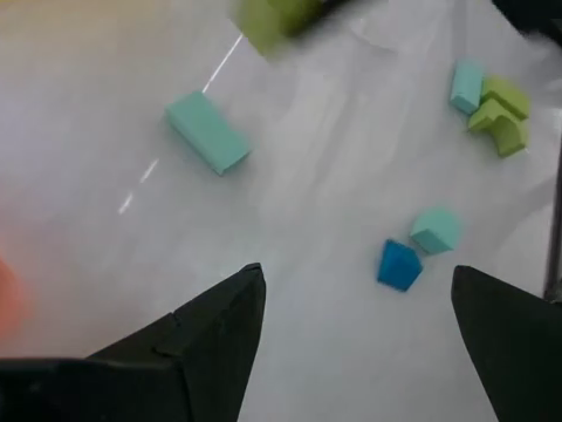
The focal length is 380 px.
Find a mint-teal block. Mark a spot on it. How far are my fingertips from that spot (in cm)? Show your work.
Where the fingertips would meet: pixel (361, 281), depth ≈ 11.0 cm
Mint-teal block: pixel (197, 121), depth ≈ 26.9 cm
Ahead = object depth − fingertip depth = 26.9 − 11.0 = 15.9 cm
Right of the fingertips ≈ -10.2 cm
Down from the fingertips ≈ -8.5 cm
Distance = √(ahead² + right² + down²) = √(15.9² + (-10.2)² + (-8.5)²) = 20.7 cm
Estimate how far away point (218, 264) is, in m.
0.266
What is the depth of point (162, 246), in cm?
25.3
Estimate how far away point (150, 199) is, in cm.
25.8
